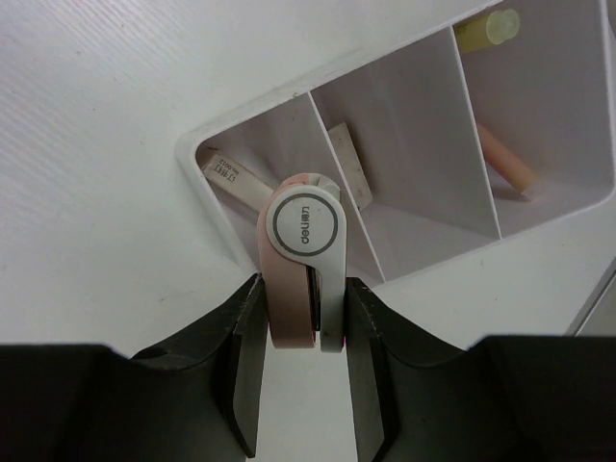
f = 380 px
**Could you check if the orange pen at [505, 159] is closer to the camera than 10cm?**
no

**Give an estimate of the distance between the pink-and-white correction-tape dispenser at [303, 241] and the white box at [404, 115]. [centimetres] Round it.**
About 10cm, straight-line.

**Next, the distance between the yellow-green pen at [486, 29] and the orange pen at [505, 159]. [centimetres] Round it.**
Straight line: 7cm.

**Is the camera closer to the white box at [404, 115] than to the pink-and-white correction-tape dispenser at [303, 241]?**
no

**Can you estimate how far the spot at pixel [201, 153] is from the spot at pixel [109, 123]? [centimetres] Round it.**
Just about 5cm.

**Find the depth of the spot at pixel [603, 105]. [centimetres] Round it.**
That's 15cm.

**The spot at pixel [583, 160]: less than 9cm from camera?**
no

